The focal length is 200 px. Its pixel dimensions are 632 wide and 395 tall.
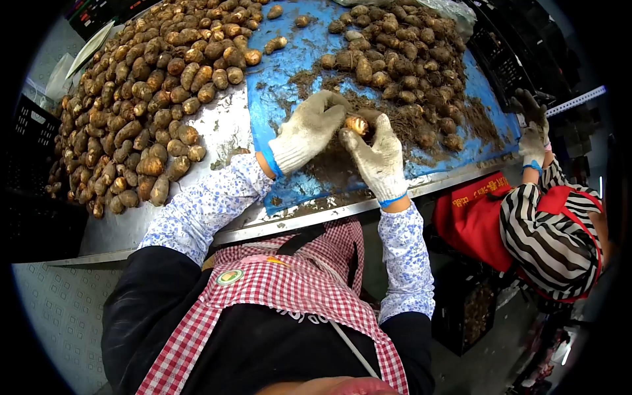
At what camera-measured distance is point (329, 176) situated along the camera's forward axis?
1.281 feet

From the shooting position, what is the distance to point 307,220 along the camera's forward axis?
361 millimetres

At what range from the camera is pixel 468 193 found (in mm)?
646

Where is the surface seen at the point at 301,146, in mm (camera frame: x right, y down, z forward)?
(-15, -64, 256)

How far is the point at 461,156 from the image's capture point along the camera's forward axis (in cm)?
44.7

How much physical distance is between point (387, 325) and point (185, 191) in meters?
0.37

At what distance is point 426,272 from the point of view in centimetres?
29.6

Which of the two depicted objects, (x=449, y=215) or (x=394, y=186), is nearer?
(x=394, y=186)

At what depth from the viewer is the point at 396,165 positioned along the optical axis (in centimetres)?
26.6

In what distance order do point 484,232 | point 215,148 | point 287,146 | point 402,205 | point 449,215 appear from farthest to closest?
point 449,215 → point 484,232 → point 215,148 → point 402,205 → point 287,146

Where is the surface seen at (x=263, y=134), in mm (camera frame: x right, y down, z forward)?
(-100, -123, 389)

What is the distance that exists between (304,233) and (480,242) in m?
0.55

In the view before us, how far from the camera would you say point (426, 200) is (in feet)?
3.39

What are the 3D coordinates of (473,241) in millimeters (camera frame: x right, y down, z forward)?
(511, 146, 484)

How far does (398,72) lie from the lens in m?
0.37

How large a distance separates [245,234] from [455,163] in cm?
53.6

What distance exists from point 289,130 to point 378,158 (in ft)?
0.41

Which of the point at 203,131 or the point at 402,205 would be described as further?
the point at 203,131

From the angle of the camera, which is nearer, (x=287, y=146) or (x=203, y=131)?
(x=287, y=146)

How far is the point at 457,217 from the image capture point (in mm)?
588

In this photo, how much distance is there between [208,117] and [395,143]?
1.266 ft

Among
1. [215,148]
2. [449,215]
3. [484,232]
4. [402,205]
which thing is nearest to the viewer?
[402,205]

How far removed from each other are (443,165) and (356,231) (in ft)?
1.09
